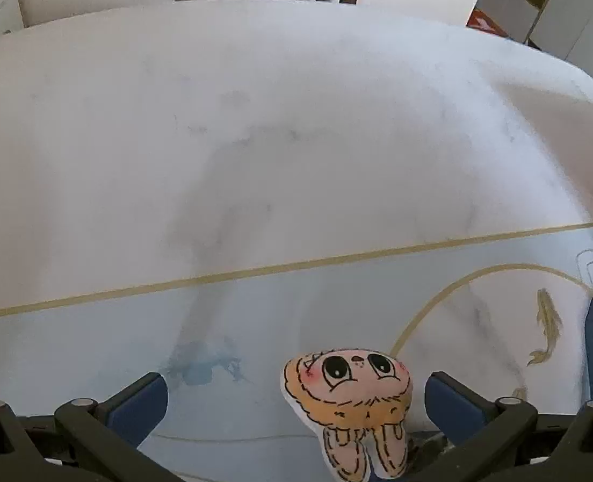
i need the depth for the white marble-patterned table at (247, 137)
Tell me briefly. The z-distance from the camera to the white marble-patterned table at (247, 137) is 234 millimetres.
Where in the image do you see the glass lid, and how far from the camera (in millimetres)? I don't see any glass lid in this image.
